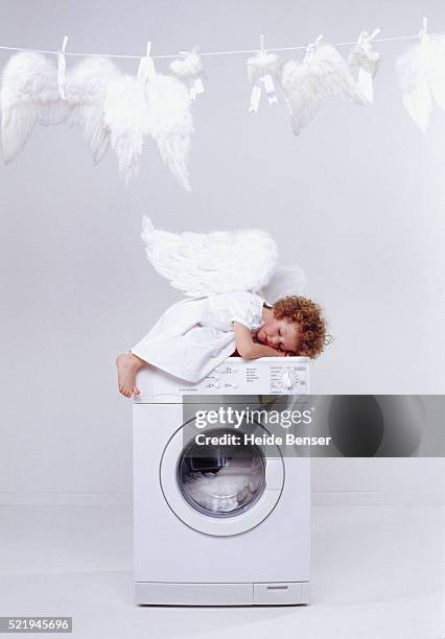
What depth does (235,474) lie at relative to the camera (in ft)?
8.39

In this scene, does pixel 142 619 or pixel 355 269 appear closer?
pixel 142 619

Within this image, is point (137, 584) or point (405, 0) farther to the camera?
point (405, 0)

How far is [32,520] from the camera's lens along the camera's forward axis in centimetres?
358

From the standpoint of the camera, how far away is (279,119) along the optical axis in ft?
12.4

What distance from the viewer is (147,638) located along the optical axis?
215 cm

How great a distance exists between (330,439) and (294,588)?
1524mm

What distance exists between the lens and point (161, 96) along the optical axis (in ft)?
9.32

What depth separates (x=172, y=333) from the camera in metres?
2.50

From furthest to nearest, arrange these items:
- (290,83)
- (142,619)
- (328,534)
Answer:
(328,534) > (290,83) > (142,619)

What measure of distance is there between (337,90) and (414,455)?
1926 millimetres

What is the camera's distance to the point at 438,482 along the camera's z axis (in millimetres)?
3848

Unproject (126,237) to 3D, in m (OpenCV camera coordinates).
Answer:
(-0.47, -0.40, 3.82)

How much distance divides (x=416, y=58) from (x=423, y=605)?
180cm

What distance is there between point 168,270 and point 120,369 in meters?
0.47

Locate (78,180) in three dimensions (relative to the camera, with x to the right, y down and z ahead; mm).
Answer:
(-705, -685, 3832)

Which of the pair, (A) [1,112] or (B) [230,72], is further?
(B) [230,72]

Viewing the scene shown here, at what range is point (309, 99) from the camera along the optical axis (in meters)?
2.74

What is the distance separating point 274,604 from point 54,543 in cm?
113

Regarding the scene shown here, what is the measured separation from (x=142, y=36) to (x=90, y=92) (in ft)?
3.70

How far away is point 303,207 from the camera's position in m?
3.78

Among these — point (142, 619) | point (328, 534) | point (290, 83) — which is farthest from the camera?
point (328, 534)

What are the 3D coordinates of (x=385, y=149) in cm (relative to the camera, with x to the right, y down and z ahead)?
(79, -82, 378)
